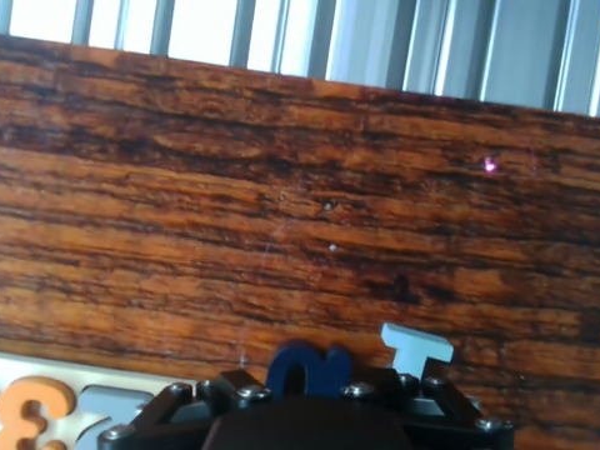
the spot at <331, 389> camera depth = 28.1 cm
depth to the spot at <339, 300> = 29.2 cm
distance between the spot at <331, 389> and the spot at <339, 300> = 4.4 cm
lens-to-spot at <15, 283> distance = 29.4 cm
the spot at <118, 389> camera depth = 28.5 cm
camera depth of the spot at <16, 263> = 29.3 cm
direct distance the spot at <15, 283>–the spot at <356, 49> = 21.0 cm
